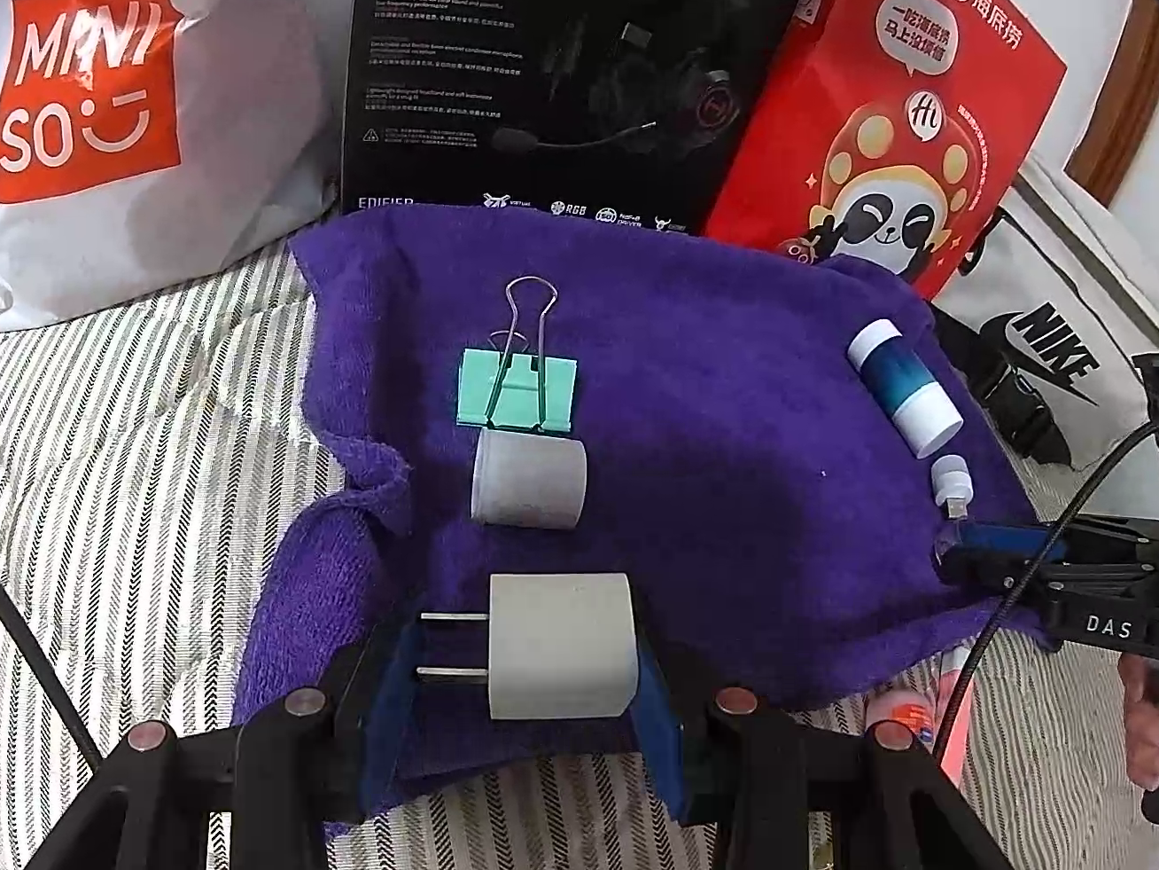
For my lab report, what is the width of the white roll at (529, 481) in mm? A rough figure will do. Around 33 millimetres
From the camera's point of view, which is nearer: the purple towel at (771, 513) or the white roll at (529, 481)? The white roll
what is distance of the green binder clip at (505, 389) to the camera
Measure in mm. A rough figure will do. Around 189 millimetres
